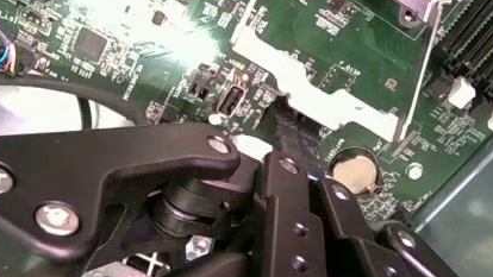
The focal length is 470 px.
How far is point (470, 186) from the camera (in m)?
0.20
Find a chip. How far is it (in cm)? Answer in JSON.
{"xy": [89, 45], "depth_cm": 18.6}
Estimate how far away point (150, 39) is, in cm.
18.5
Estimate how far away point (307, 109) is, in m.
0.14
